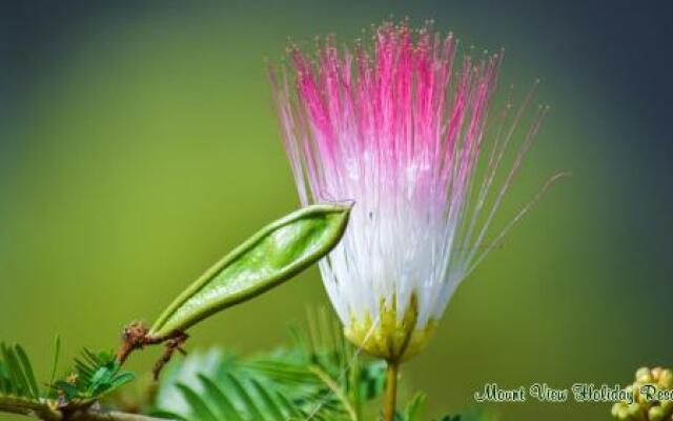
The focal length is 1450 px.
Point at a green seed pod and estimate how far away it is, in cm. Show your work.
Pixel: (257, 264)
Edge pixels: (149, 334), (351, 205)
Apparent span = √((351 − 149)² + (334 − 205)²) = 240 px
Actual span ≈ 2.7 cm
Depth = focal length × actual span ÷ apparent span = 1450 × 2.7 ÷ 240 = 16.3 cm
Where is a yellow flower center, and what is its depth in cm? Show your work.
Pixel: (391, 333)
Edge pixels: (346, 336), (433, 329)
Apparent span = √((433 − 346)² + (336 − 329)²) = 87 px
Actual span ≈ 1.2 cm
Depth = focal length × actual span ÷ apparent span = 1450 × 1.2 ÷ 87 = 20.0 cm
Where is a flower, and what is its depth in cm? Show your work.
Pixel: (398, 175)
Edge pixels: (388, 23), (410, 355)
Apparent span = √((410 − 388)² + (355 − 23)²) = 333 px
Actual span ≈ 4.8 cm
Depth = focal length × actual span ÷ apparent span = 1450 × 4.8 ÷ 333 = 20.9 cm
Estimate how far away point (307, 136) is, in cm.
22.5
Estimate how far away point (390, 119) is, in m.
0.207
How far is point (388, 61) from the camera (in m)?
0.211
